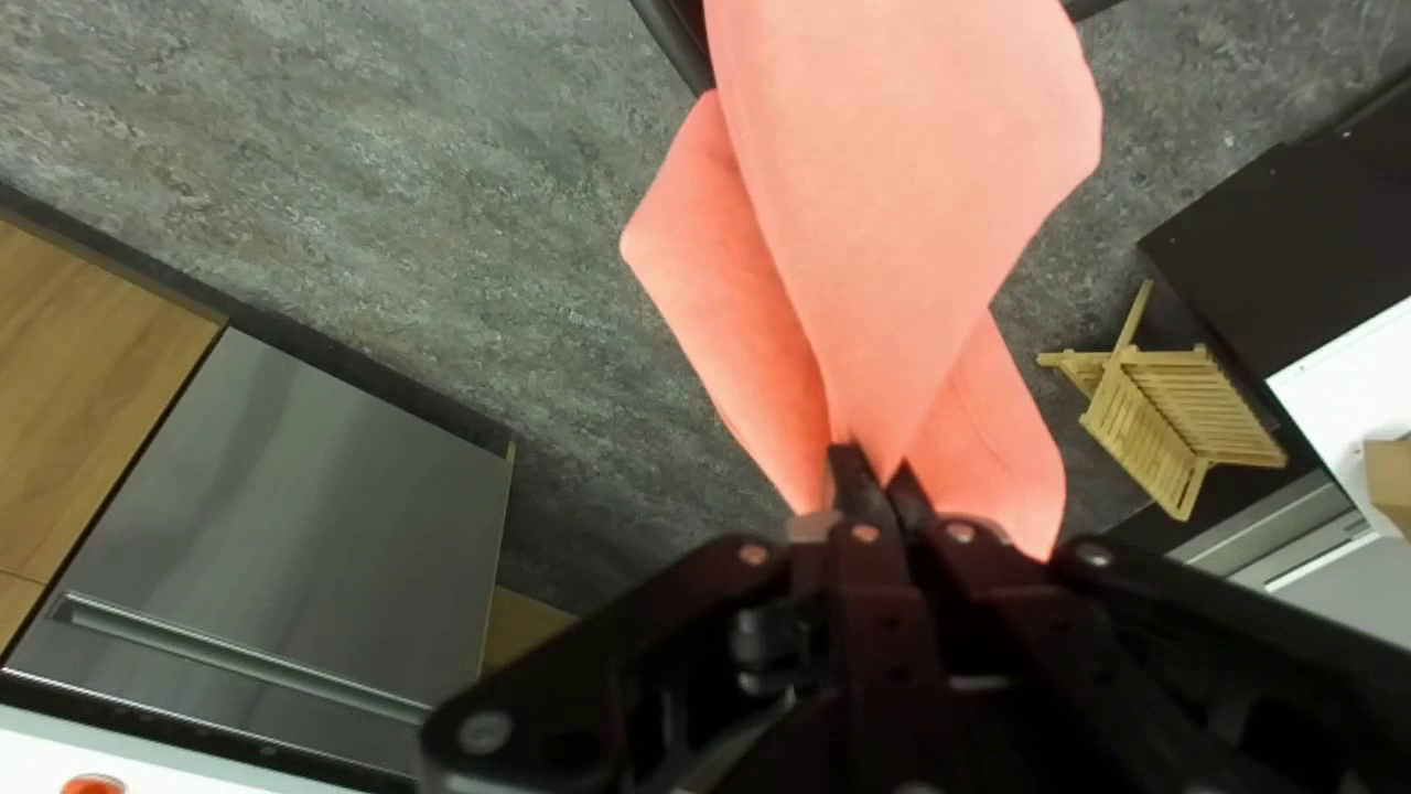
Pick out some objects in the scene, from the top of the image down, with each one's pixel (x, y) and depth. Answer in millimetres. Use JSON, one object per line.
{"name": "wooden cabinet", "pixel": [93, 360], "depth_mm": 1323}
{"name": "stainless steel dishwasher", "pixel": [297, 557], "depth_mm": 1344}

